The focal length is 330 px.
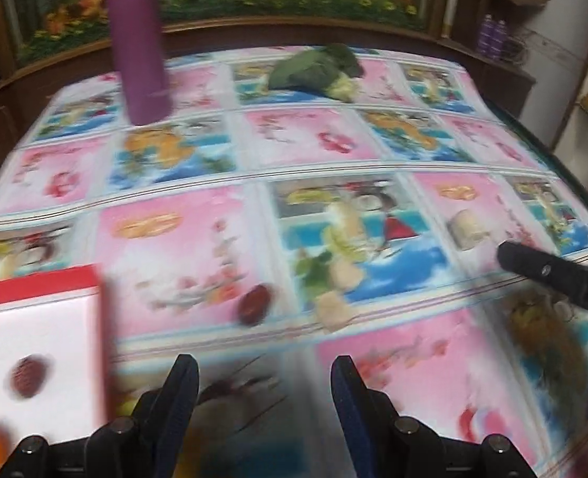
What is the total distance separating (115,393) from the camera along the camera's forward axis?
149mm

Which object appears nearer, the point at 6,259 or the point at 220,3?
the point at 6,259

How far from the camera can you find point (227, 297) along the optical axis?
202 mm

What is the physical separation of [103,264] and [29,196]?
15.7cm

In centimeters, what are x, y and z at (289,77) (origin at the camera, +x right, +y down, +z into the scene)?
(-0.2, -22.8, 42.0)

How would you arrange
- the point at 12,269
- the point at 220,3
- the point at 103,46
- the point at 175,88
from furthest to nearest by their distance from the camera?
the point at 220,3 → the point at 103,46 → the point at 175,88 → the point at 12,269

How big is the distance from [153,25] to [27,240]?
0.262 m

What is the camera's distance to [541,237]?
0.918 ft

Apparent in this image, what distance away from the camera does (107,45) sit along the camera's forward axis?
2.955ft

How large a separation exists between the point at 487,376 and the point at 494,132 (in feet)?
1.432

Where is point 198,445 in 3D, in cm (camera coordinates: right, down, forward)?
(-4.8, 10.5, 13.7)

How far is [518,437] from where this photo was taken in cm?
14.3

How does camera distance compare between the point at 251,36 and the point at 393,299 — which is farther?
the point at 251,36

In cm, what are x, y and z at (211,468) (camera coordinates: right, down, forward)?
(-4.0, 11.4, 13.0)

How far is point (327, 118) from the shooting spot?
382mm

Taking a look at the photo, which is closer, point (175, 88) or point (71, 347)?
point (71, 347)

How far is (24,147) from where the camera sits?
313mm

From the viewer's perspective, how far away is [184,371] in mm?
99

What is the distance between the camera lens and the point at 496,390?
0.547 ft

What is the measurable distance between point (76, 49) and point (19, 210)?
1086 mm

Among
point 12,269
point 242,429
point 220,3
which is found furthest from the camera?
point 220,3

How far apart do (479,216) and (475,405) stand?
189 mm

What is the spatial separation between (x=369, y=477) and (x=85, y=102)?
0.566 m
